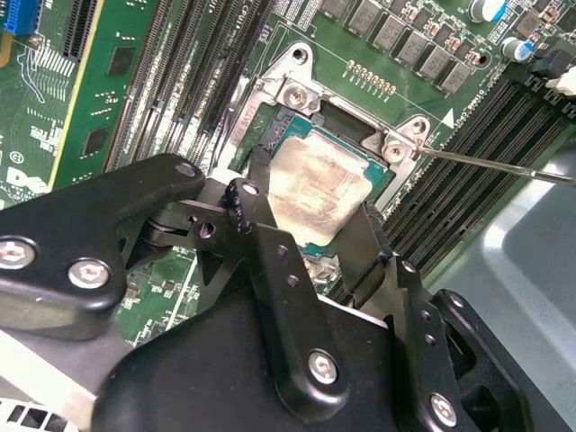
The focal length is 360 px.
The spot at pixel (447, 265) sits 18.3 cm from the camera.
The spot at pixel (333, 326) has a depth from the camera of 8.1 cm.
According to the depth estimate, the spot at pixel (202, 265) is 11.1 cm from the camera.
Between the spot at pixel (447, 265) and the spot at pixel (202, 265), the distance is 13.1 cm.
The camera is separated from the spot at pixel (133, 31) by 10.9 cm.
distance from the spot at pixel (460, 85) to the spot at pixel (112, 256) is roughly 13.2 cm
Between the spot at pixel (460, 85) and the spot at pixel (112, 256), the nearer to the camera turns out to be the spot at pixel (112, 256).
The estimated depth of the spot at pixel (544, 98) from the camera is 13.3 cm.
